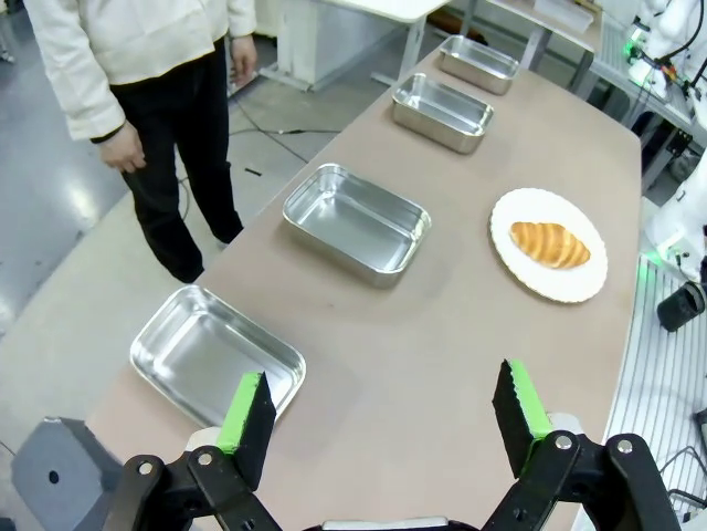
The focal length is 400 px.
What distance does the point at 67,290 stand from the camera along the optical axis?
1414 mm

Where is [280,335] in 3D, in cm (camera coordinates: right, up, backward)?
(-9.2, -8.0, -49.1)

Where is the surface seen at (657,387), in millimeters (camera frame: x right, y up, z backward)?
(654, -249, -659)

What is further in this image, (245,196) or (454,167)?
(245,196)

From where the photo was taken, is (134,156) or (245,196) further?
(245,196)

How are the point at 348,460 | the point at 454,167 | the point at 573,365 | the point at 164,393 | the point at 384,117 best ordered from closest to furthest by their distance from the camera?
the point at 164,393 < the point at 348,460 < the point at 573,365 < the point at 454,167 < the point at 384,117

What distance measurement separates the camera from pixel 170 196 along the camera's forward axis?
103.1 cm

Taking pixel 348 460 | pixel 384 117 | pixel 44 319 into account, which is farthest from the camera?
pixel 44 319

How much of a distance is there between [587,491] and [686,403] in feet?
3.021

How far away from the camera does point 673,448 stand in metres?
0.584

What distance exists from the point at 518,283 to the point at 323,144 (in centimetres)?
157.1

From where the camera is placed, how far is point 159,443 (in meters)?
0.405

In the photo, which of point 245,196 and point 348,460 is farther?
point 245,196

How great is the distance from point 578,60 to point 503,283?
3325mm

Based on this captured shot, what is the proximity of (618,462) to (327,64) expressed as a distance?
239.2 cm

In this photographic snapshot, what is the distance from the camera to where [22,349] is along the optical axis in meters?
1.250

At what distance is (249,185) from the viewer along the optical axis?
5.795 feet

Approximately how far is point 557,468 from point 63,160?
245.5cm

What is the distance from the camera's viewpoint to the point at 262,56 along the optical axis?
2335 mm

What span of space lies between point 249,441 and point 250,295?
1.361ft

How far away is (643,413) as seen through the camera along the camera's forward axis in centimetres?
62.6

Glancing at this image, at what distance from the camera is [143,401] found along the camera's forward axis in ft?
1.399

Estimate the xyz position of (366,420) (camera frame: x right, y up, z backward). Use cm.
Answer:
(1.5, -17.5, -44.8)
